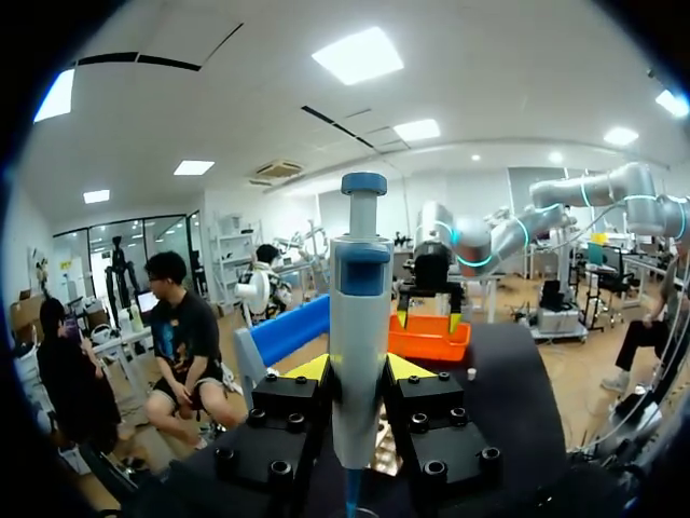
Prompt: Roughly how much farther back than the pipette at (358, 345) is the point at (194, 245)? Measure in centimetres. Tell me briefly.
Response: About 453 cm further away.

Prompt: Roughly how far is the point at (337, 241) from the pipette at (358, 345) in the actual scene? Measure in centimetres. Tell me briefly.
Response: About 4 cm, straight-line.

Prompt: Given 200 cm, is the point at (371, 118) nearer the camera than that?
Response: No.

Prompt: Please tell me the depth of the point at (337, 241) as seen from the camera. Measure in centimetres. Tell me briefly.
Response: 9 cm.

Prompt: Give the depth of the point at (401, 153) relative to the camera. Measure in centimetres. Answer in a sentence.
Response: The point at (401, 153) sits about 364 cm away.

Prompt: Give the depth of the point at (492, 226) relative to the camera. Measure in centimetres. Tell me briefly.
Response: 165 cm, roughly.

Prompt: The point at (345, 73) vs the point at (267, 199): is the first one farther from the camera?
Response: No.

